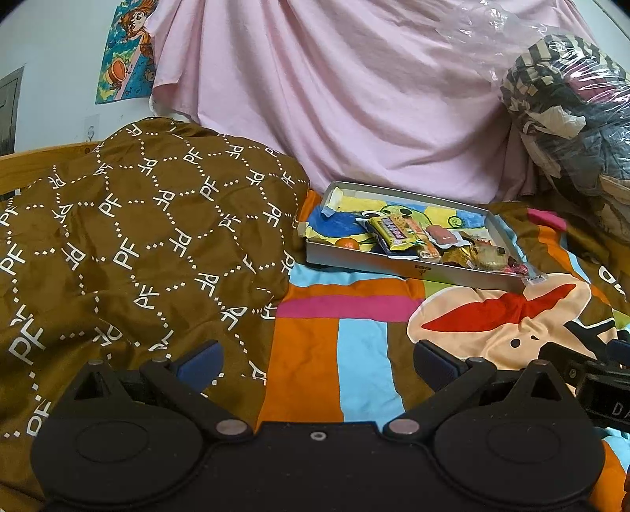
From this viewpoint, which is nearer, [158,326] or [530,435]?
[530,435]

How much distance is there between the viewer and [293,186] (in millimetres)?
486

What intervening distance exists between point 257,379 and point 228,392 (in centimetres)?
3.6

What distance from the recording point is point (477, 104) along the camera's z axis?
56.3 centimetres

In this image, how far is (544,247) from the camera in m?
0.431

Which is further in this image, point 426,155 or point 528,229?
point 426,155

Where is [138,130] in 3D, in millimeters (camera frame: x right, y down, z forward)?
(-311, -245, 397)

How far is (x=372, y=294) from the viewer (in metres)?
0.376

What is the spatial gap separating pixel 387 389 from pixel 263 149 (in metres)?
0.422

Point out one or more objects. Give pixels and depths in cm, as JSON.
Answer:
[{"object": "small orange ball", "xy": [347, 244], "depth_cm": 41.6}, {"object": "yellow packet", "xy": [391, 230], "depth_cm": 43.3}, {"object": "shallow grey tray", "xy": [409, 271], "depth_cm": 40.0}, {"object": "striped cartoon bedsheet", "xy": [354, 334], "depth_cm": 33.1}, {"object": "brown patterned quilt", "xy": [130, 252], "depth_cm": 28.6}]

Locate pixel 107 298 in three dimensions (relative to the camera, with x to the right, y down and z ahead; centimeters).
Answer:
(-18.2, 2.3, 20.6)

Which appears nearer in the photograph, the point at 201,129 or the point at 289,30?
the point at 201,129

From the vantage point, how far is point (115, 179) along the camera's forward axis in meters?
0.307

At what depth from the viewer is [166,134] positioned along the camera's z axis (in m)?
0.414

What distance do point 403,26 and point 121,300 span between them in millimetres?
785

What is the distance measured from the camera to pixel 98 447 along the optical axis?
42mm

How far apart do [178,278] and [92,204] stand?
147 mm

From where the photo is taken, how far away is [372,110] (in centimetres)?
56.3
